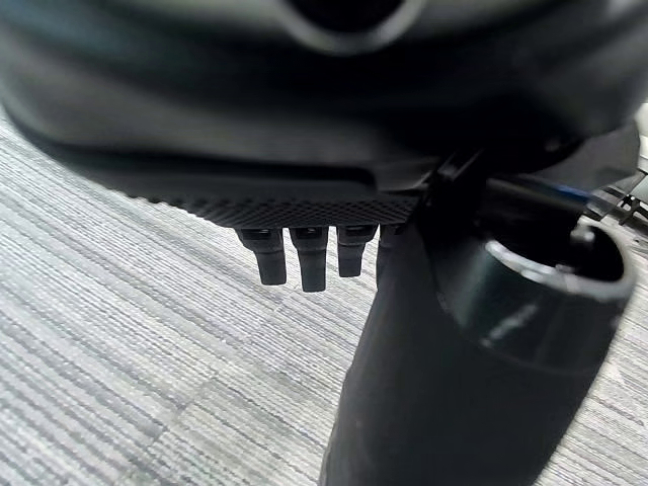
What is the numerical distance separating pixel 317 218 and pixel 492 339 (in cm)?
4.9

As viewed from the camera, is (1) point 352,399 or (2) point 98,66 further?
(1) point 352,399

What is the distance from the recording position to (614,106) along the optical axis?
1.96 inches

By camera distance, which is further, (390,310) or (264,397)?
(264,397)

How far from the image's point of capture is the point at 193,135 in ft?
0.17

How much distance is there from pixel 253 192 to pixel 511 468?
7.7 centimetres

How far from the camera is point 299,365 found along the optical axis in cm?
23.8

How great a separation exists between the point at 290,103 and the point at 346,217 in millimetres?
38

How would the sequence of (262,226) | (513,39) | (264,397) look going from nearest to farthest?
(513,39), (262,226), (264,397)

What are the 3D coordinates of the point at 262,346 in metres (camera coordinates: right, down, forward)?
(-0.060, 0.072, 0.240)

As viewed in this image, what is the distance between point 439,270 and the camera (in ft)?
0.19

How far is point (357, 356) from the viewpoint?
0.265 feet

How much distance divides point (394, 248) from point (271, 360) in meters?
0.19

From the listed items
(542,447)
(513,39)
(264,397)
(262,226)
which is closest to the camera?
(513,39)

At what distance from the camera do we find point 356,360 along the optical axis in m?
0.08

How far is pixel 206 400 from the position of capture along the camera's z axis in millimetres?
202

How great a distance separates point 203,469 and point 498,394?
19.0cm

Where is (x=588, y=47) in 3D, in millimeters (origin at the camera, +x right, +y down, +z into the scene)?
(34, -28, 41)

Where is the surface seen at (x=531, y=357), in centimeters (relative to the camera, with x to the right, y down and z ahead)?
(3.2, 1.7, 5.1)

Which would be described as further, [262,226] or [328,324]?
[328,324]

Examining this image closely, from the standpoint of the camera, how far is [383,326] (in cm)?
7.0

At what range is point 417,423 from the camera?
64mm

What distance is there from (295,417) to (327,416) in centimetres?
2.3
